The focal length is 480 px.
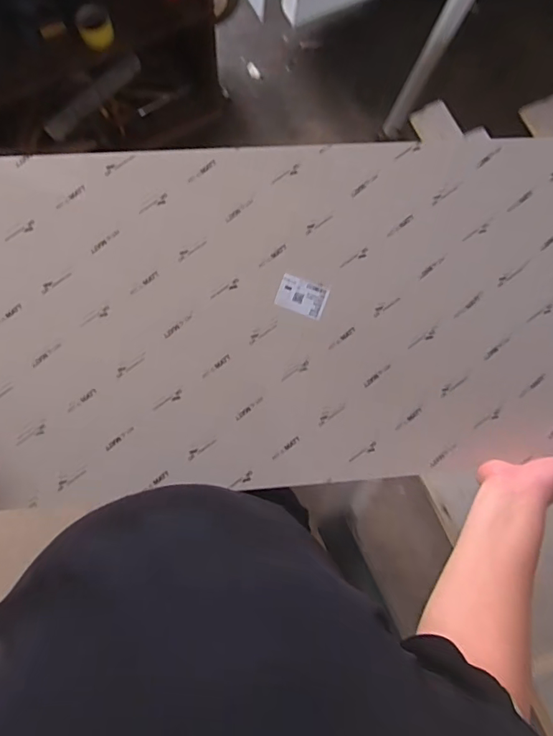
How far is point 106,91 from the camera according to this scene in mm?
1446

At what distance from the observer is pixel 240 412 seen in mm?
592

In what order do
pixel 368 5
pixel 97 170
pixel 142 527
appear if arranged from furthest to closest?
pixel 368 5
pixel 97 170
pixel 142 527

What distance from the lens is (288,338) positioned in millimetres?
590

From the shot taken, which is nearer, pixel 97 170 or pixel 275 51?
pixel 97 170

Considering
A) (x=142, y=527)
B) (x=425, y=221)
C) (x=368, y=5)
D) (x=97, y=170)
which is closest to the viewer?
(x=142, y=527)

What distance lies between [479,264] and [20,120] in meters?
1.404

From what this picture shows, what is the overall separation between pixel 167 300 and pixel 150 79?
133.0 cm

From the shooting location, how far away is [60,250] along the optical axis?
0.539 metres

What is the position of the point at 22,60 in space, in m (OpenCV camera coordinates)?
(-0.702, -0.853, 1.200)

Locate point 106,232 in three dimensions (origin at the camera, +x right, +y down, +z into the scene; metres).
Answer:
(-0.203, -0.162, 0.543)

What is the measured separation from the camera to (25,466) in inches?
22.17

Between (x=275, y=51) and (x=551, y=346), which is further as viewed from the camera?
(x=275, y=51)

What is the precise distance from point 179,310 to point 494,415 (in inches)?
16.51

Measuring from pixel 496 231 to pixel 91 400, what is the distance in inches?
21.26

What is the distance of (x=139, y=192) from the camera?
54.3cm

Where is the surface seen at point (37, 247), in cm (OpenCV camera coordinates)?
(-28.4, -14.4, 53.6)

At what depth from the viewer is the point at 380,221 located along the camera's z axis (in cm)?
58.8

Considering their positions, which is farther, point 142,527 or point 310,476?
point 310,476

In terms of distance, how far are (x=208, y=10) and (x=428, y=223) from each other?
108.7cm

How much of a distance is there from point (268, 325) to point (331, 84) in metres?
1.578

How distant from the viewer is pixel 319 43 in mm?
1698

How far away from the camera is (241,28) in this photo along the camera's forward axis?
171.6 cm
